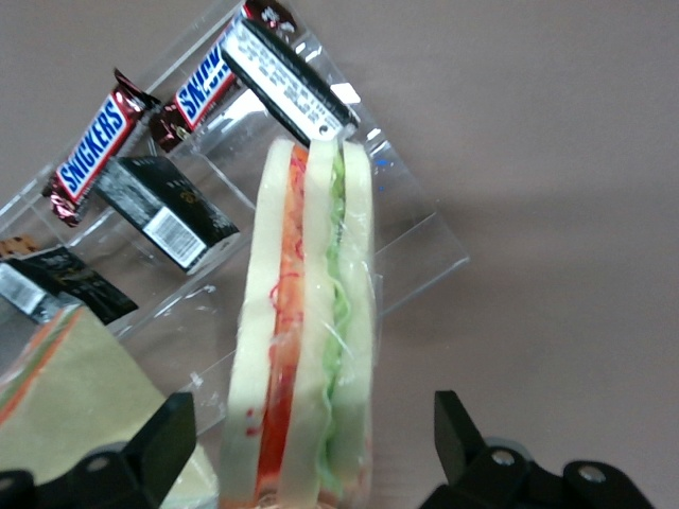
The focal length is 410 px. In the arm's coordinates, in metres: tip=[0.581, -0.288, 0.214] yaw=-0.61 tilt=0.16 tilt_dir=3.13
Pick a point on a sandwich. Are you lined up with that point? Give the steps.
Sandwich: pixel (295, 440)
Going straight down, the gripper lands at: (318, 395)
Error right in the picture ≈ -0.003 m
Error up in the picture ≈ -0.002 m
Picture right, in the arm's axes = (cos(yaw), sin(yaw)) = (cos(-0.61), sin(-0.61)) = (0.820, -0.573)
Picture up, in the arm's axes = (-sin(yaw), cos(yaw)) = (0.573, 0.820)
Move = error right × picture right + error up × picture up = -0.003 × (0.820, -0.573) + (-0.002) × (0.573, 0.820) = (-0.004, 0.000) m
Target = tip + move = (0.581, -0.288) + (-0.004, 0.000) = (0.577, -0.288) m
Length of the move = √((-0.004)² + 0.000²) = 0.004 m
Lined up (within 0.02 m)? 0.004 < 0.02, so yes
